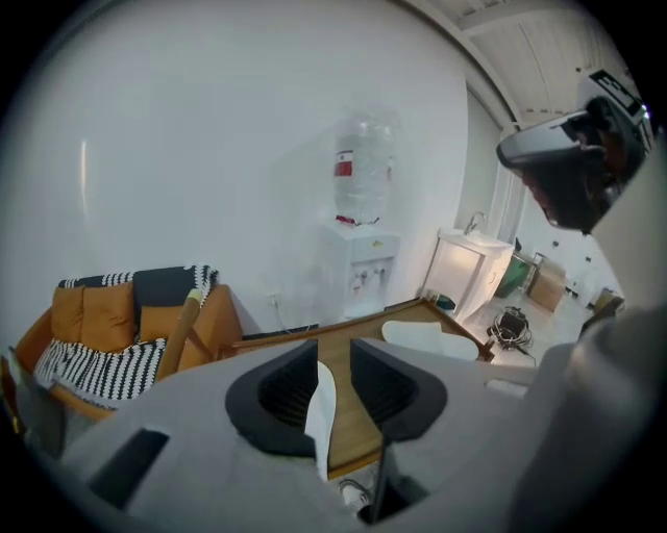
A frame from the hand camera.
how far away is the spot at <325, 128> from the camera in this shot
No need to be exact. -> 611 millimetres.
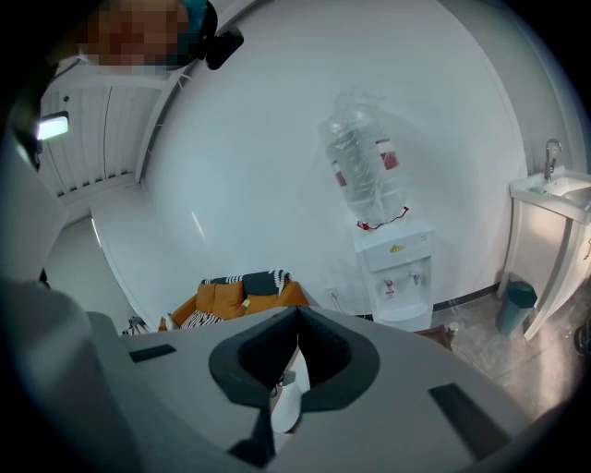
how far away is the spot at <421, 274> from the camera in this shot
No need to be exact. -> 431 millimetres.
